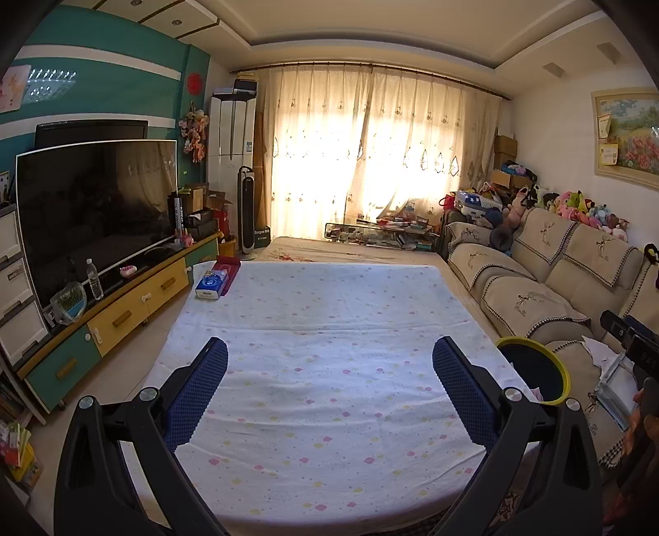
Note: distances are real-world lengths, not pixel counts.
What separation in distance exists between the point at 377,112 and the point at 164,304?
2.930 m

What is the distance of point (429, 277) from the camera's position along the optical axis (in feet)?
2.104

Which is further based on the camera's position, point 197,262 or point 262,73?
point 262,73

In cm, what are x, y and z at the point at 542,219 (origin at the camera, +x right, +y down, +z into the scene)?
(188.7, -45.7, 159.0)

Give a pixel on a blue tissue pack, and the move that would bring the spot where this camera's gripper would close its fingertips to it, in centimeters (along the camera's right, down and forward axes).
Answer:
(212, 285), offset (-24.5, -0.6, 37.5)

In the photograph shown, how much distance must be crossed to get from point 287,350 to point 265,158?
9.734 ft

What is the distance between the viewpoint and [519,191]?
1.998 metres

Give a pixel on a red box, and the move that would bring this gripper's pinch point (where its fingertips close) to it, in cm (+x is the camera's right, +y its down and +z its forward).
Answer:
(229, 264), offset (-24.7, -5.3, 47.8)

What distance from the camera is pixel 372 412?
0.286 meters

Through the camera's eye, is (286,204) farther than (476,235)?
Yes

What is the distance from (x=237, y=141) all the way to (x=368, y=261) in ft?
6.187

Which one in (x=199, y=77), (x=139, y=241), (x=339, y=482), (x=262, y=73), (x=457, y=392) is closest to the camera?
(x=457, y=392)

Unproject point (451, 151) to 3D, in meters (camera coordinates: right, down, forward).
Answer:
(1.501, -1.458, 2.555)

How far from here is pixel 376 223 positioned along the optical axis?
2898mm

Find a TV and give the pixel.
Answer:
[95,215]

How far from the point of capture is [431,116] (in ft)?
7.930

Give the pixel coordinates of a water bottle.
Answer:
(94,278)

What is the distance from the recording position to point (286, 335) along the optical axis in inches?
16.55

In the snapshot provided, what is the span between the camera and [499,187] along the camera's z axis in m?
2.296

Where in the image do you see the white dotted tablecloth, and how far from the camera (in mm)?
(330, 330), 444 mm

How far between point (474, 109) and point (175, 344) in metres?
3.508

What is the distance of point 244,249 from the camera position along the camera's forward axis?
2640mm
